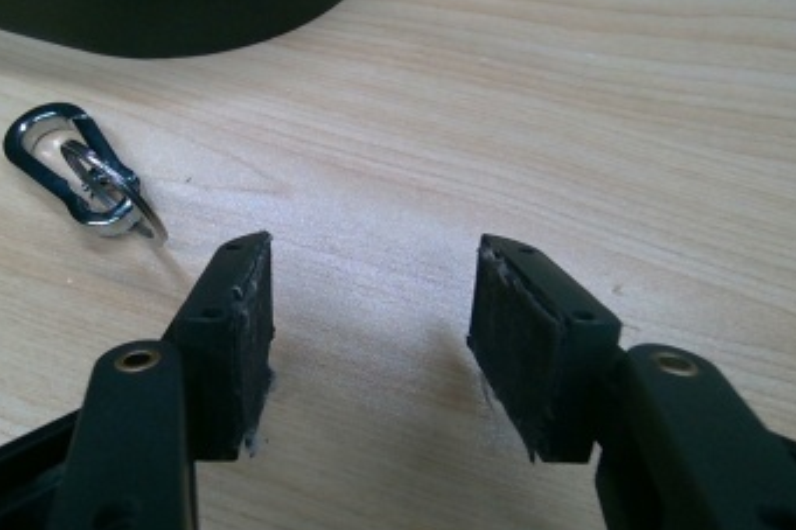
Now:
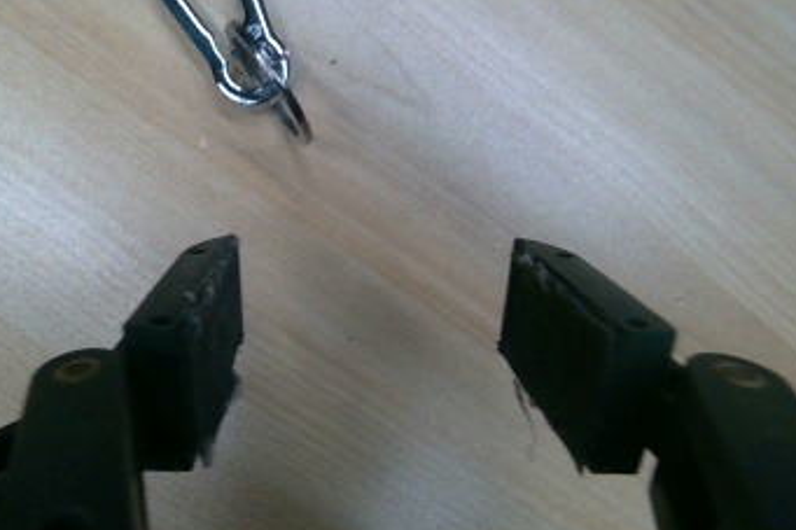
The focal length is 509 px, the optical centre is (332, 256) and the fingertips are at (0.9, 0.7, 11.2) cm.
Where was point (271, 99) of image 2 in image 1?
[128, 215]
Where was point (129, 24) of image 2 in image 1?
out of view
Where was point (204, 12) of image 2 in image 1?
[61, 172]
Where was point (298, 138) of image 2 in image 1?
[160, 243]
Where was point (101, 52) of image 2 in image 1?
out of view
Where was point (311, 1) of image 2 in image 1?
[157, 141]
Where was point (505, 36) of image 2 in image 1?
[338, 121]
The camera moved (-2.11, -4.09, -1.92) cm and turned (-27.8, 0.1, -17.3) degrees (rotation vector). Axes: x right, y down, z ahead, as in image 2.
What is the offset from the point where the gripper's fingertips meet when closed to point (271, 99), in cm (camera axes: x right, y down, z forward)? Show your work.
In image 1: (128, 215)
Lens distortion: small
Without the rotation = (128, 215) rotated by (27.8, -0.1, 17.3) degrees = (152, -143)
Parallax in y = -143 - 99 = -242 px
Pixels from centre = -143 - 256 = -399 px
Depth = (focal length · move down - pixels from centre · move ahead) / parallax = (509 · (-4.09) - (-399) · (-1.92)) / (-242) = (-2081.81 - 766.08) / (-242) = -2847.89 / (-242) = 11.8 cm
Right of the camera = (x - centre x) · depth / focal length = (271 - 332) · 11.8 / 509 = -1.4 cm
Down from the camera = (y - centre y) · depth / focal length = (99 - 256) · 11.8 / 509 = -3.6 cm
From the fingertips = (right, down, depth) - fingertips = (-1.4, -3.6, 11.8) - (0.9, 0.7, 11.2) = (-2.3, -4.3, 0.6) cm
Between the fingers? no
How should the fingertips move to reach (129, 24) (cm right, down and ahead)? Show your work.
In image 1: out of view, so can't triangulate
Depth by eye ≈ 12.2 cm
Right of the camera = (x - centre x) · depth / focal length = (129 - 332) · 12.2 / 509 = -4.9 cm
Down from the camera = (y - centre y) · depth / focal length = (24 - 256) · 12.2 / 509 = -5.6 cm
From the fingertips = (right, down, depth) - fingertips = (-4.9, -5.6, 12.2) - (0.9, 0.7, 11.2) = (-5.8, -6.3, 1.0) cm
Between the fingers? no
